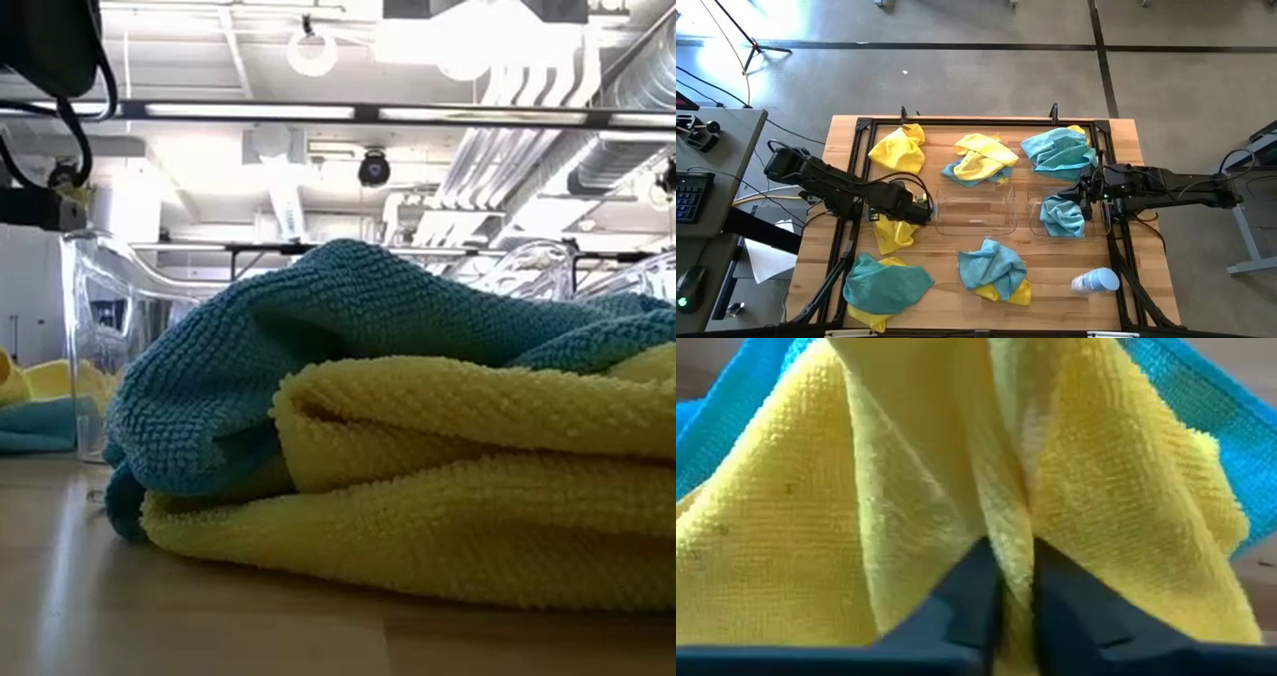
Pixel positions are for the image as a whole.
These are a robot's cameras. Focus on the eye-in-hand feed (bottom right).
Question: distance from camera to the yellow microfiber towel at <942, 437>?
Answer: 3.8 inches, roughly.

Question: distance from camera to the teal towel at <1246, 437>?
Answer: 5.2 inches, roughly.

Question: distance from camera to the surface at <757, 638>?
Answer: 4.5 inches, roughly.

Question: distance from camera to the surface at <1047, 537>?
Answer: 4.1 inches, roughly.

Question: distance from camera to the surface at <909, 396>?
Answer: 3.7 inches, roughly.

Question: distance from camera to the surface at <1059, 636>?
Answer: 2.9 inches, roughly.

